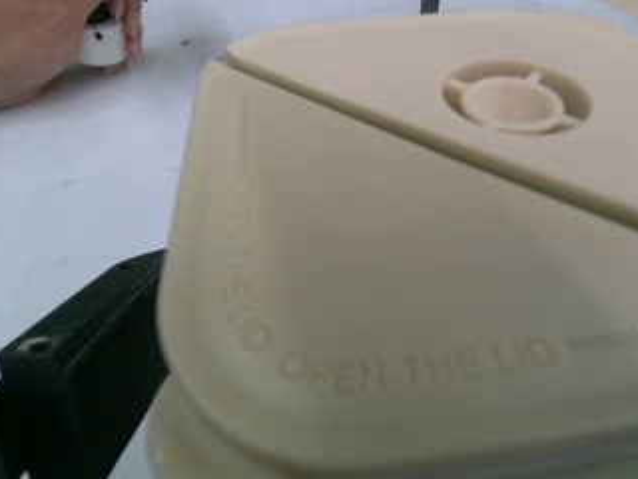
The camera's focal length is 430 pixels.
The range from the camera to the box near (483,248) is 3.1 centimetres.
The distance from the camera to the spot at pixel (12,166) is 25.9 centimetres.
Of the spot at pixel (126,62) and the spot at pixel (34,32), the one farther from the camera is the spot at pixel (126,62).
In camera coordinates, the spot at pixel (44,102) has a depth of 30.6 centimetres.
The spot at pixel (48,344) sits 6.4 centimetres from the camera.
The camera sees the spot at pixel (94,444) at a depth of 6.6 centimetres.
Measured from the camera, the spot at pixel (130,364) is 7.5 centimetres away.
